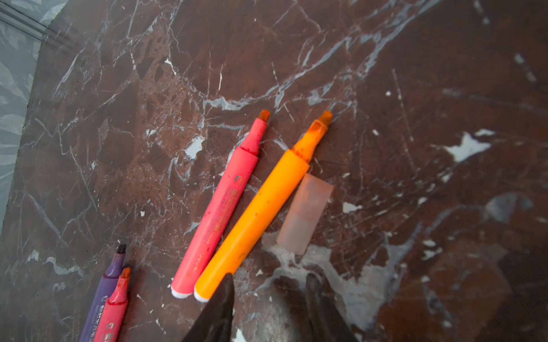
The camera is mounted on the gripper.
<question>To drag the red pen at (117, 303) toward the middle of the image, which side of it do you hold, left or right?
(A) right
(B) left</question>
<answer>(A) right</answer>
<question>If the gripper always grabs whichever remaining object is closest to the camera, would it grab the red pen at (117, 303) later than the orange pen at (292, 168)?
(A) no
(B) yes</question>
<answer>(B) yes</answer>
<question>If the red pen at (117, 303) drifted to the left in the image, would it gain clearance from the pink pen at (242, 163)?
(A) yes
(B) no</question>
<answer>(A) yes</answer>
<question>Turn the image upside down: which of the red pen at (117, 303) or the pen cap at (312, 195) would now appear lower?
(A) the red pen
(B) the pen cap</question>
<answer>(B) the pen cap</answer>
